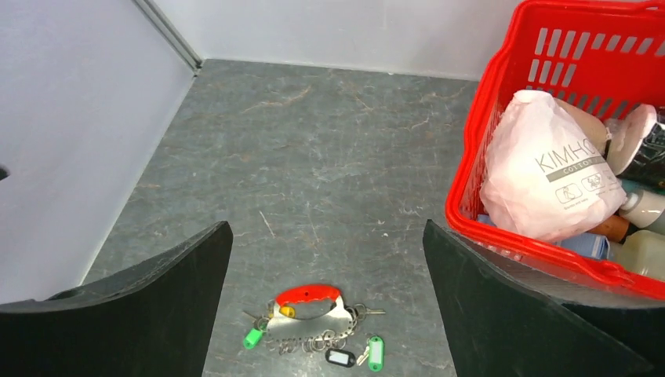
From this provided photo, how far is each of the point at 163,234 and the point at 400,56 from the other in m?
0.623

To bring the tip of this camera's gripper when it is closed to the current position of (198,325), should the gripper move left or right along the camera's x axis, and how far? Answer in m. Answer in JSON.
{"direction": "left", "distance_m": 0.043}

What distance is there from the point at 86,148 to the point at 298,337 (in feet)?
2.022

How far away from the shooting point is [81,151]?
728 millimetres

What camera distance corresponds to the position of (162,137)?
2.748ft

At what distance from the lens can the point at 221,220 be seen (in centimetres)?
69.8

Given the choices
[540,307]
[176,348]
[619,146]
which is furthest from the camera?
[619,146]

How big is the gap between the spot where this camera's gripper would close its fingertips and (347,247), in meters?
0.462

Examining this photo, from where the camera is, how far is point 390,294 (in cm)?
55.1

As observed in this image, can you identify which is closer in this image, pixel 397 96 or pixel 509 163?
pixel 509 163

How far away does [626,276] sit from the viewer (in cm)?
27.5

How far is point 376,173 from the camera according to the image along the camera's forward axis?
646 millimetres

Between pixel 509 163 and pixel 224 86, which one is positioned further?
pixel 224 86

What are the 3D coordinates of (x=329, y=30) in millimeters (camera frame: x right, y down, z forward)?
(-3, -329, 697)

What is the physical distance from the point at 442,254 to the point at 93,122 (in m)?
0.855

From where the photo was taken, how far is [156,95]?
0.870 m

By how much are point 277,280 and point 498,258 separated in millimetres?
551

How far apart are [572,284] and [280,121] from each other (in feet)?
2.367

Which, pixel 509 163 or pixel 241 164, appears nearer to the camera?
pixel 509 163

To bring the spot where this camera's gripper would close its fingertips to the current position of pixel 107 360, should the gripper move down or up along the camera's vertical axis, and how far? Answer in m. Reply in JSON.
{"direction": "down", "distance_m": 0.017}

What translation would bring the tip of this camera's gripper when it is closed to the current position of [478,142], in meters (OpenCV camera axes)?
(0.162, -0.068, 0.217)

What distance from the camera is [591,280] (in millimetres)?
290

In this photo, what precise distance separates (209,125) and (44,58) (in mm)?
323

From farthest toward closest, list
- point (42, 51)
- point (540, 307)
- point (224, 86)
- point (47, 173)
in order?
point (224, 86) > point (47, 173) > point (42, 51) > point (540, 307)

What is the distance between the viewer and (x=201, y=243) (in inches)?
4.62

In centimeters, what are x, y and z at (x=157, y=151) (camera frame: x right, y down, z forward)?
(-42.6, -9.3, 82.4)

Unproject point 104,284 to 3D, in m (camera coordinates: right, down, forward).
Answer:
(-0.056, 0.023, 0.083)
